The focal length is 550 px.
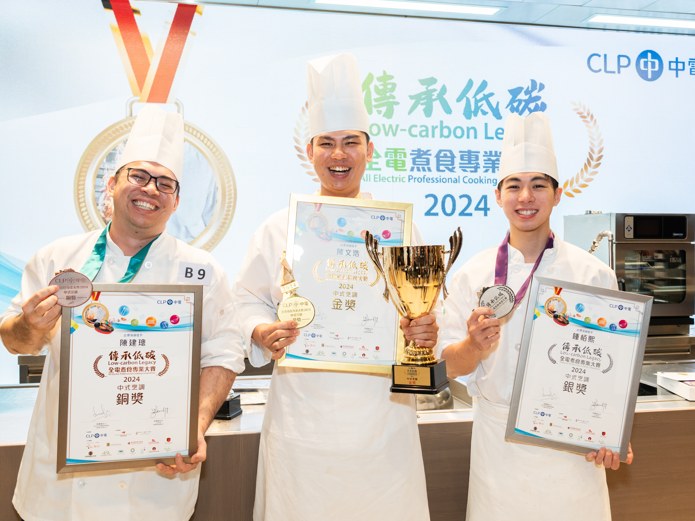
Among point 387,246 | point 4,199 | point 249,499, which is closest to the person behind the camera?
point 387,246

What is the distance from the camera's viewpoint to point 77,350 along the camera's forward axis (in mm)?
1360

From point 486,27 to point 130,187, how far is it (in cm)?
423

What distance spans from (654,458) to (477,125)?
10.9 feet

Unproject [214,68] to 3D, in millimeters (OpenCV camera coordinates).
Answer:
(-1057, -1524, 4410)

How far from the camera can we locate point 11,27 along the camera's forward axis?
409cm

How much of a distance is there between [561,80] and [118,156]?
151 inches

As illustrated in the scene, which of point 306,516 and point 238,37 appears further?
point 238,37

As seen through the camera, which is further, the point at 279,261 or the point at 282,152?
the point at 282,152

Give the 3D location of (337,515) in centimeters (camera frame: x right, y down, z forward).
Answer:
(-3, 76, 167)

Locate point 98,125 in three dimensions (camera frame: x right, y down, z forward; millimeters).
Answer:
(-1909, -1031, 4247)

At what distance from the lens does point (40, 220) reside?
13.7 feet

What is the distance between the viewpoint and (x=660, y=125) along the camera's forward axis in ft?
17.3

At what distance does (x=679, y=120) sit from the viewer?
5323 millimetres

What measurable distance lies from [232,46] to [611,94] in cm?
344

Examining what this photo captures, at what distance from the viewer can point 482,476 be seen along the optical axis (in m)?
1.71

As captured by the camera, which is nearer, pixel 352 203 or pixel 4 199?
pixel 352 203

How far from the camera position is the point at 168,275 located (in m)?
1.59

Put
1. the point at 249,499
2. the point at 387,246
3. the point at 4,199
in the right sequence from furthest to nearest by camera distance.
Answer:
the point at 4,199
the point at 249,499
the point at 387,246

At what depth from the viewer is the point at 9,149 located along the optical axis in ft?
13.5

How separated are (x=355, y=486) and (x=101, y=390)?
79 centimetres

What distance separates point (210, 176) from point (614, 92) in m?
3.74

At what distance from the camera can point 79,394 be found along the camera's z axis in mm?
1355
